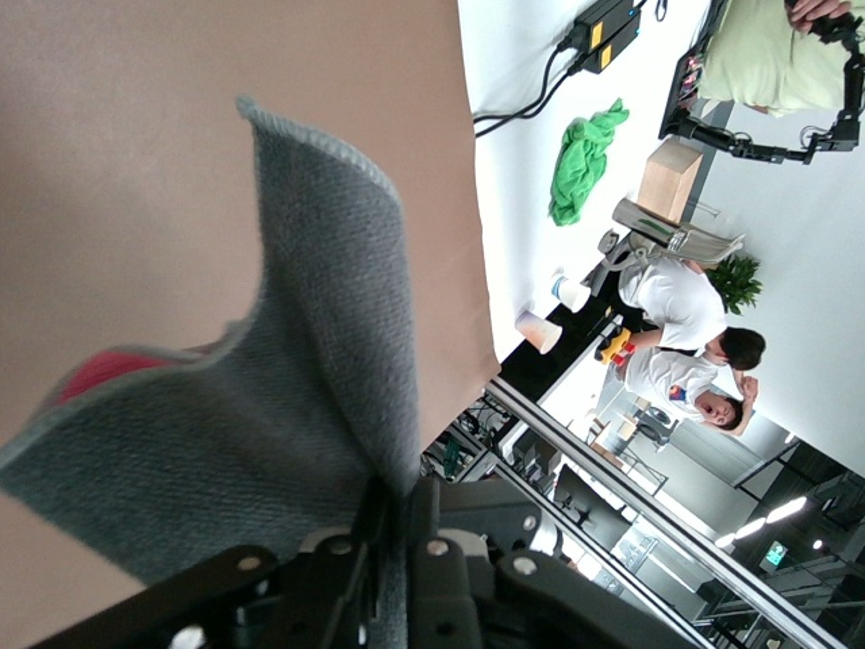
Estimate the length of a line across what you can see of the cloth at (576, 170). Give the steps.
Actual size ≈ 20.9 cm
Opposite edges: (555, 222), (601, 113)
Apparent size = sqrt((601 - 555)^2 + (222 - 113)^2) = 118 px
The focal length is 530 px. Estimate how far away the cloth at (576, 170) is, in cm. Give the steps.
Depth = focal length * actual size / apparent size = 530 * 20.9 / 118 = 93.9 cm
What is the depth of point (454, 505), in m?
0.239
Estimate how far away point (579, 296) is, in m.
1.278
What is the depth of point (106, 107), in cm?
37.1
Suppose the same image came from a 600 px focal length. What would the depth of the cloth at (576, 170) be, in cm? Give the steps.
Depth = focal length * actual size / apparent size = 600 * 20.9 / 118 = 106.3 cm
